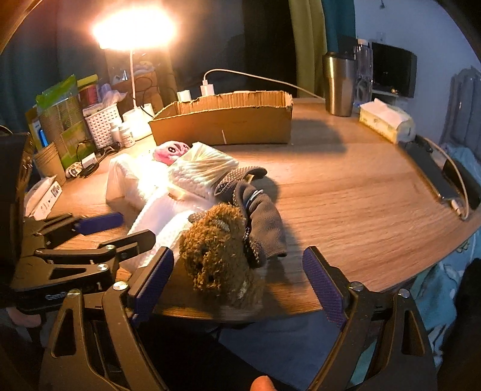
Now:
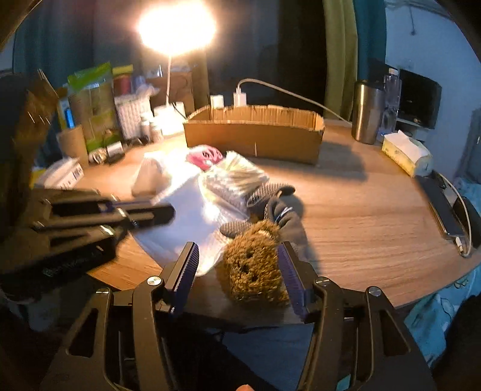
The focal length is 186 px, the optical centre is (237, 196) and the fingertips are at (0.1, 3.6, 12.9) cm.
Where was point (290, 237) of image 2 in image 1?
[262, 222]
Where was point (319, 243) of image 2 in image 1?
[299, 224]
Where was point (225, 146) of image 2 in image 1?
[193, 139]
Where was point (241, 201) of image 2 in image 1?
[208, 190]
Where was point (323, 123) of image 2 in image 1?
[291, 100]
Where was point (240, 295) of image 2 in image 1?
[201, 294]
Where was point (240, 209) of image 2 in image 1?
[208, 199]
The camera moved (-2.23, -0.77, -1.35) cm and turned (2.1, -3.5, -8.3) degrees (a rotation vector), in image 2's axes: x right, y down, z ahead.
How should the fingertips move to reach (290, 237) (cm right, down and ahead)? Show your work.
In image 1: (262, 222)
Lens distortion: too large to triangulate
Depth ~ 16.2 cm
Right of the camera ~ 4.9 cm
Down from the camera ~ 3.8 cm
From the fingertips = (right, down, depth) - fingertips = (4.9, 3.8, 16.2) - (0.1, 3.6, 12.9) = (4.8, 0.2, 3.3) cm
Between the fingers? no
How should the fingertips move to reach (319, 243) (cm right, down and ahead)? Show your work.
In image 1: (299, 224)
Lens distortion: too large to triangulate
Depth ~ 18.0 cm
Right of the camera ~ 8.8 cm
Down from the camera ~ 5.0 cm
From the fingertips = (right, down, depth) - fingertips = (8.8, 5.0, 18.0) - (0.1, 3.6, 12.9) = (8.7, 1.4, 5.1) cm
Between the fingers? no
